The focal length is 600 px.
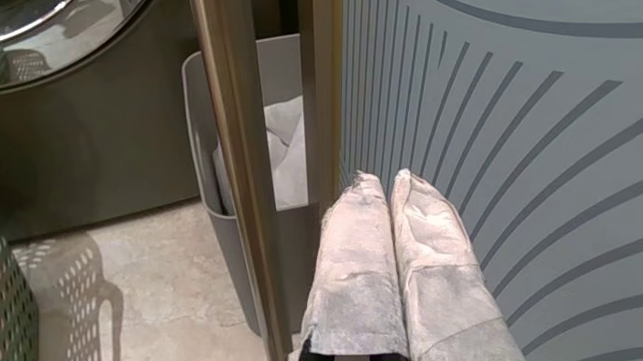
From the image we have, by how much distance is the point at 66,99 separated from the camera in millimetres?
740

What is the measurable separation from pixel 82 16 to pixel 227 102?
1.484 ft

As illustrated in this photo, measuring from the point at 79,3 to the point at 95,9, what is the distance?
0.058 feet

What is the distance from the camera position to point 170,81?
2.511 feet

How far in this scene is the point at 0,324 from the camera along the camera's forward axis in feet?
2.162

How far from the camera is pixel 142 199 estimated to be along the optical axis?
896 millimetres

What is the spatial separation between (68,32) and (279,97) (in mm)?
252

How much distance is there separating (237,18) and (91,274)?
71.5cm

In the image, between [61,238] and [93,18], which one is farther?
[61,238]

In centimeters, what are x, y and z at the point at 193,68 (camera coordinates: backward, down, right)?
(-72.0, -13.0, -14.9)

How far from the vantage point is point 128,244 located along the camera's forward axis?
0.903m

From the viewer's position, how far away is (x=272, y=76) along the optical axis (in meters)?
0.762

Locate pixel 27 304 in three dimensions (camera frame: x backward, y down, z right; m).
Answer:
(-0.777, 0.160, -0.377)

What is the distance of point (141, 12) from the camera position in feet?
2.242

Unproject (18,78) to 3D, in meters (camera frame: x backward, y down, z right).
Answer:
(-0.692, -0.114, -0.339)

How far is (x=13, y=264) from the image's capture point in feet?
2.418

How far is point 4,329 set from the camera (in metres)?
0.667

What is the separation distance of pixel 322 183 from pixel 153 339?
536mm

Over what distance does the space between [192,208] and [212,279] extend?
0.437ft
